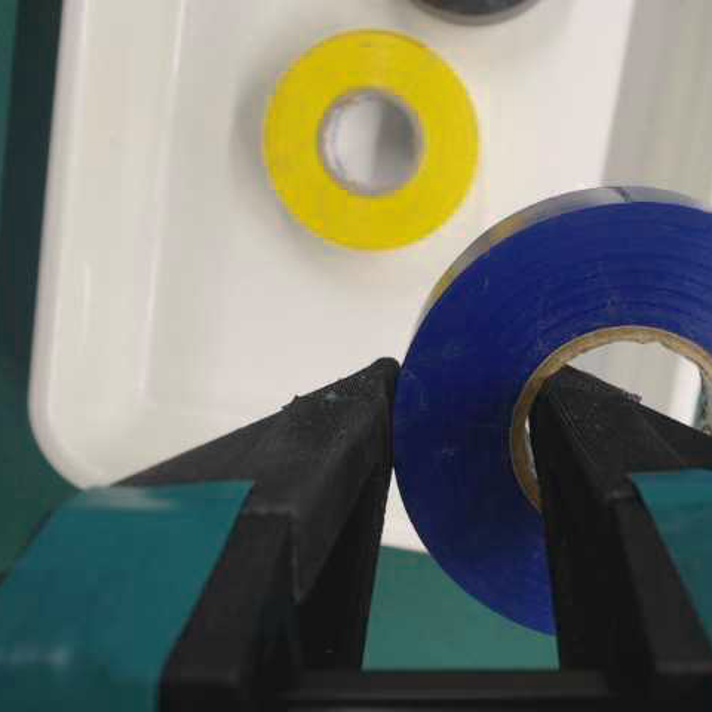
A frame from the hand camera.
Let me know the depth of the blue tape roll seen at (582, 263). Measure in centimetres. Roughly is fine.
13 centimetres
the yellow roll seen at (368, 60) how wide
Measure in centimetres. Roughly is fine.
7 centimetres
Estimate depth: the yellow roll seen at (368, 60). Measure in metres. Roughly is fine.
0.32 metres
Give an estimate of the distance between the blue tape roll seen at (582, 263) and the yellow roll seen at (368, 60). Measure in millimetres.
207 millimetres
